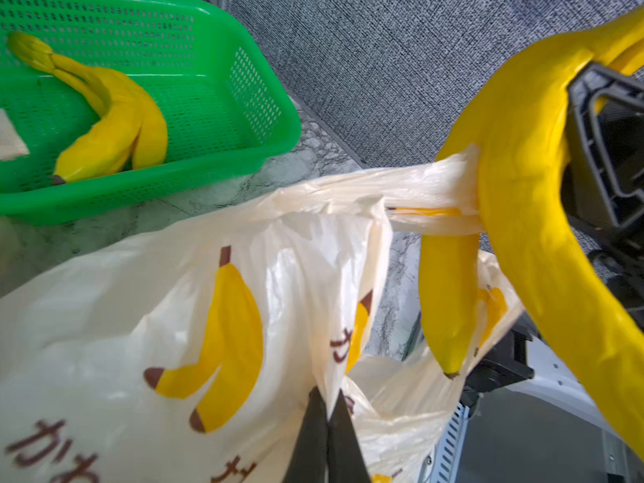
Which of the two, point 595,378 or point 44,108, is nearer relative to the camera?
point 595,378

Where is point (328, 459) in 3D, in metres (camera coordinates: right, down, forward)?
(0.001, 0.050, 0.065)

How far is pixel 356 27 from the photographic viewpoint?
0.497m

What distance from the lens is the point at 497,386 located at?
1.104 ft

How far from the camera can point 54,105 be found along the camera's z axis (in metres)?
0.339

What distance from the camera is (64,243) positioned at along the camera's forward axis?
11.49 inches

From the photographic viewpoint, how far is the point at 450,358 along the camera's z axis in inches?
6.16

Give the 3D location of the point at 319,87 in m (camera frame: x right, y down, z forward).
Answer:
(-0.005, -0.314, 0.596)

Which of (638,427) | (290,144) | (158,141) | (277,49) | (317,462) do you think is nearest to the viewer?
(317,462)

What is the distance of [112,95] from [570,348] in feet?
1.458

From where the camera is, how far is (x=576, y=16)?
0.366 metres

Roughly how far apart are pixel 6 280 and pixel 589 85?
1.492 ft

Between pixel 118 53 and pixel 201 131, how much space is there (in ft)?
0.445

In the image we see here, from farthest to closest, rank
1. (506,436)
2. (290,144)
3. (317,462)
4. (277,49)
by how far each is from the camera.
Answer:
1. (277,49)
2. (506,436)
3. (290,144)
4. (317,462)

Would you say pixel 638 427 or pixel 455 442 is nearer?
pixel 638 427

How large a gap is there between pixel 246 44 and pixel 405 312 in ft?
1.564

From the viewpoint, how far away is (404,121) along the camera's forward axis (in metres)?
0.550

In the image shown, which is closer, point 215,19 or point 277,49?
point 215,19

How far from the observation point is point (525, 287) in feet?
0.386

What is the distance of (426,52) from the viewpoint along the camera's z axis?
46.6 cm

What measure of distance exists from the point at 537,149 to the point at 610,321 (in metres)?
0.070

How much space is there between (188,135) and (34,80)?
0.575ft

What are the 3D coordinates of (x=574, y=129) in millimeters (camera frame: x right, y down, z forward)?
(113, -47, 122)
